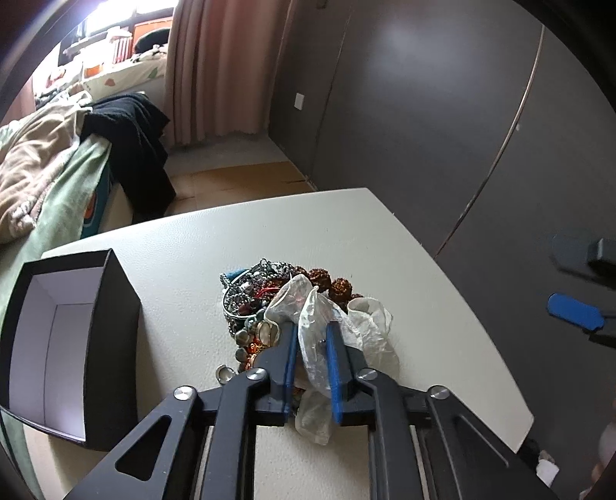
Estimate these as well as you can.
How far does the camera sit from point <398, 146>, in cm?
60.7 cm.
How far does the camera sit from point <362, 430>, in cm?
12.2 cm.
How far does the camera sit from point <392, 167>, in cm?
65.4 cm.
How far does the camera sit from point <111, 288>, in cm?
10.3 cm.
